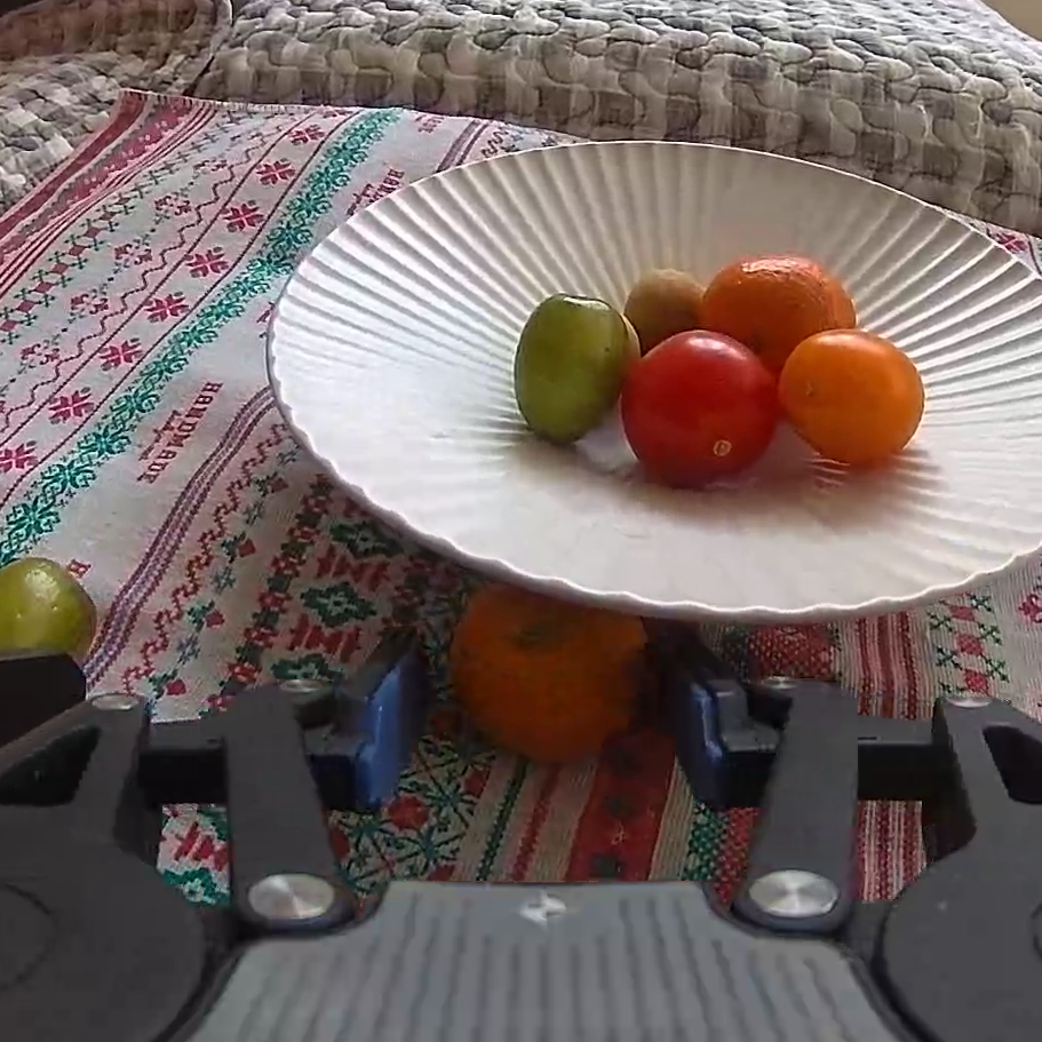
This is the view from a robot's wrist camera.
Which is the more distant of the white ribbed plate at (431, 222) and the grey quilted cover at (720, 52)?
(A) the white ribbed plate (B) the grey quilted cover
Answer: (B)
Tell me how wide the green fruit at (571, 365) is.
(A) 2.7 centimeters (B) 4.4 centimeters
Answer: (A)
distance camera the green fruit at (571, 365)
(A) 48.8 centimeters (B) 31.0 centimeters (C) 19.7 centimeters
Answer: (C)
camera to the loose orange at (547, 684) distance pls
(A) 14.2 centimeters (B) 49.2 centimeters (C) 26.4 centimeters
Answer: (A)
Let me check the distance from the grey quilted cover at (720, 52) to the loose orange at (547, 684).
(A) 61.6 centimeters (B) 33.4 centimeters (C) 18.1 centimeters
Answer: (B)
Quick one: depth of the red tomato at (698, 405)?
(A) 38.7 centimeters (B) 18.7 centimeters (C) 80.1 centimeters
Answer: (B)
